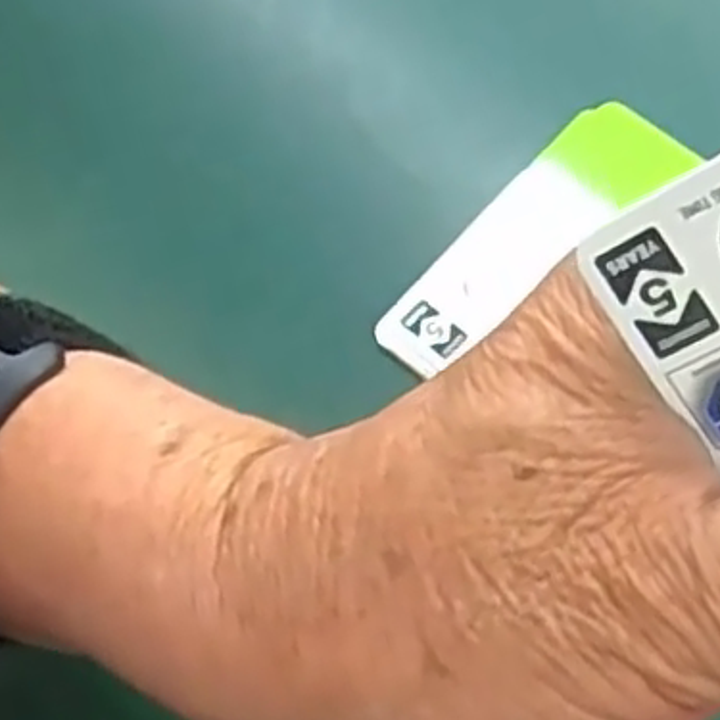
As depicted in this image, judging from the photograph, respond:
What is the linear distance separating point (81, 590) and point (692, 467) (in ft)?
0.31

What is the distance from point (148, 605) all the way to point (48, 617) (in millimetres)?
21

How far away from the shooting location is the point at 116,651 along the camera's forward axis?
18.8 cm

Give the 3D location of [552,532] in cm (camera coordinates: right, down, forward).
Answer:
(2.5, 2.3, 15.7)

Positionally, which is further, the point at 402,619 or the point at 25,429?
the point at 25,429

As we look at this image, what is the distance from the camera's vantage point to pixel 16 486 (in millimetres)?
196

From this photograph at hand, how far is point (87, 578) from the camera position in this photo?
0.19m

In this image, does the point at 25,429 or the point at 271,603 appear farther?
the point at 25,429

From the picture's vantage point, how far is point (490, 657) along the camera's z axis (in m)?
0.16

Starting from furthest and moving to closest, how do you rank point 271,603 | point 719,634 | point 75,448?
point 75,448 > point 271,603 > point 719,634

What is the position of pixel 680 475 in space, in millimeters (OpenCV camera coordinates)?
(43, 15, 156)

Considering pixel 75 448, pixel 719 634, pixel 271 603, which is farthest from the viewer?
pixel 75 448

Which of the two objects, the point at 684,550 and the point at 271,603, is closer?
the point at 684,550

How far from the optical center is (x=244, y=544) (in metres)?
0.18

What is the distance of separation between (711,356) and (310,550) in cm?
6.3

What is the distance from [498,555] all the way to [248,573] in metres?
0.04

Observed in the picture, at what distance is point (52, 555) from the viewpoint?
19.0 centimetres

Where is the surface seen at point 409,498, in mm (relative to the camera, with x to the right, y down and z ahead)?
(7, 19, 165)

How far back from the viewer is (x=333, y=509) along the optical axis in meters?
0.17

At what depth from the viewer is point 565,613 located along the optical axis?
6.11 inches

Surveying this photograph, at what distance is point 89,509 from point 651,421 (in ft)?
0.29

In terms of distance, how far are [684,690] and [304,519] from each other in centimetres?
5.8

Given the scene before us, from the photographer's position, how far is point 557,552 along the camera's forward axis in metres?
0.16
